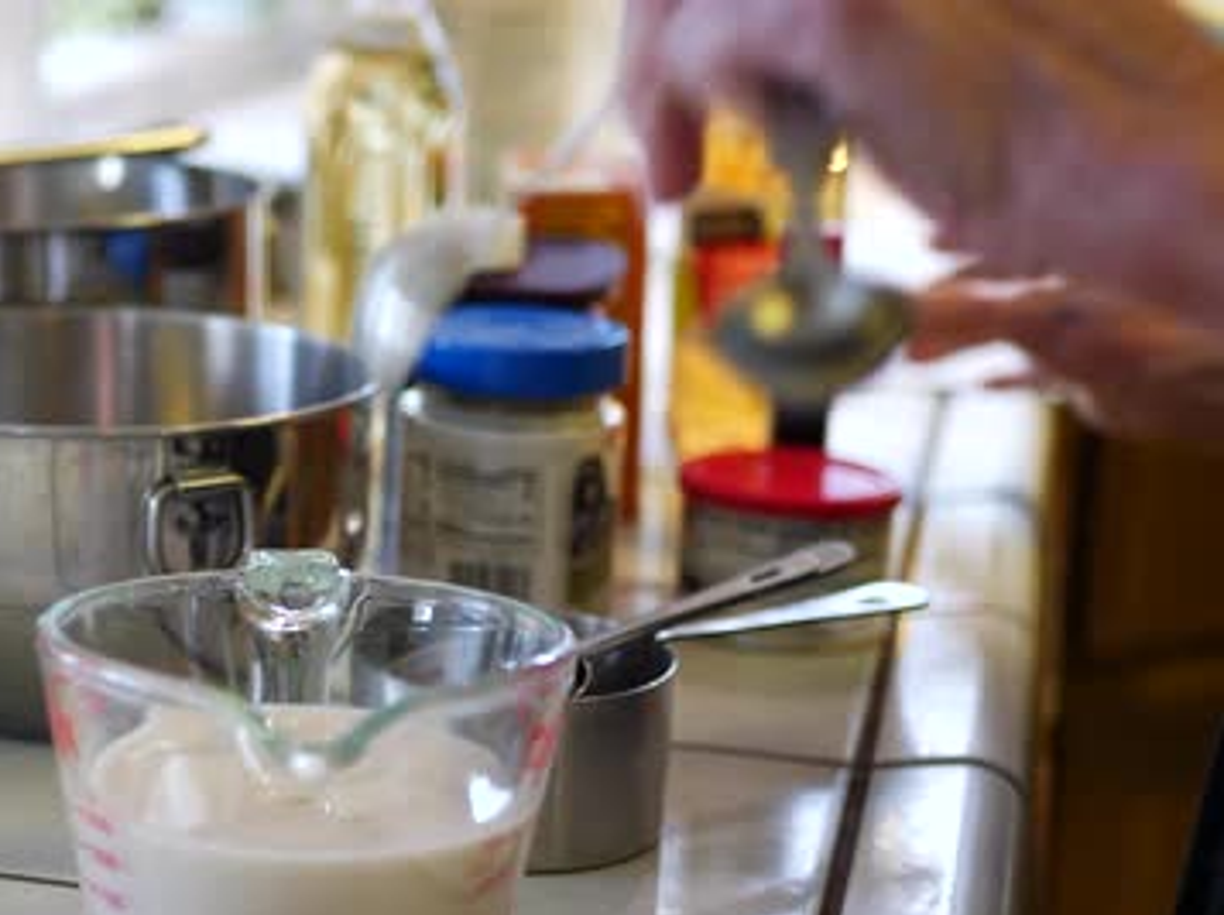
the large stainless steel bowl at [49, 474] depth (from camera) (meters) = 1.32
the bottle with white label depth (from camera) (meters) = 1.45
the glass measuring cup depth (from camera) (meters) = 1.10
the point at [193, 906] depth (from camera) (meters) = 1.10
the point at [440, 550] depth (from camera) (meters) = 1.48
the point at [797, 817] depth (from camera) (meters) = 1.33
